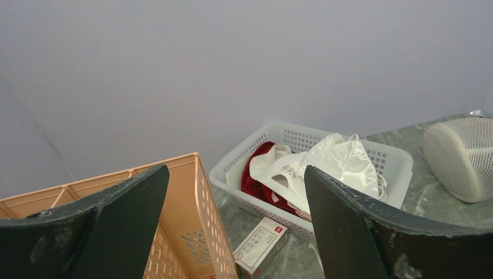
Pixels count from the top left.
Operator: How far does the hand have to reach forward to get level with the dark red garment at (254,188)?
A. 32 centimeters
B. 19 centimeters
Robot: B
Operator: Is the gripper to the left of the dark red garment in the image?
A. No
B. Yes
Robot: B
